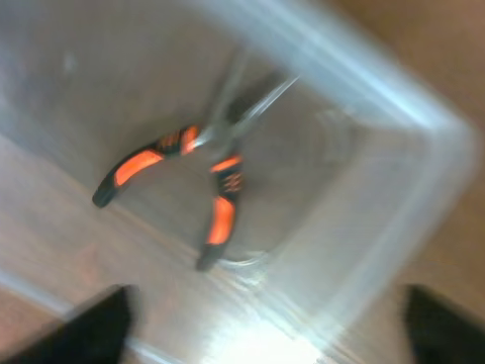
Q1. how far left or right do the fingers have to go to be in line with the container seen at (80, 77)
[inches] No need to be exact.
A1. left 5

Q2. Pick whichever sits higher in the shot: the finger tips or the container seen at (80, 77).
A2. The container seen at (80, 77).

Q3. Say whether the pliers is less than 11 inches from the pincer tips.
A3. Yes.

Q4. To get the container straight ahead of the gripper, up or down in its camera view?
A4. up

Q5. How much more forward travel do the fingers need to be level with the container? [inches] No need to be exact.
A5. 7

